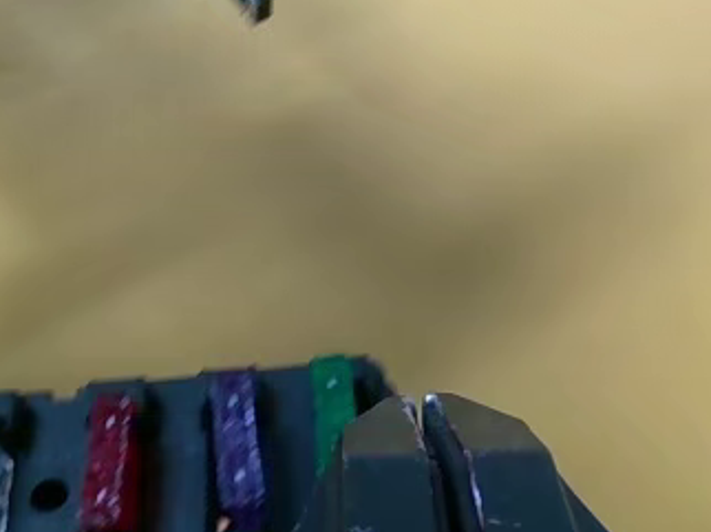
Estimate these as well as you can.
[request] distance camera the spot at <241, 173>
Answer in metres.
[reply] I'd say 0.184m.
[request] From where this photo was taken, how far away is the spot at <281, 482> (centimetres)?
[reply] Estimated at 10.9cm.
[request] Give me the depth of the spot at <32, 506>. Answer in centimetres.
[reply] 10.9cm, roughly.
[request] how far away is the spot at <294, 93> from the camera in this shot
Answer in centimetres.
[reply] About 20.2cm.
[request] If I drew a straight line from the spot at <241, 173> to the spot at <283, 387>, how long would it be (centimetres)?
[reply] The distance is about 7.4cm.
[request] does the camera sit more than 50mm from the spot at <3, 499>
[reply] yes
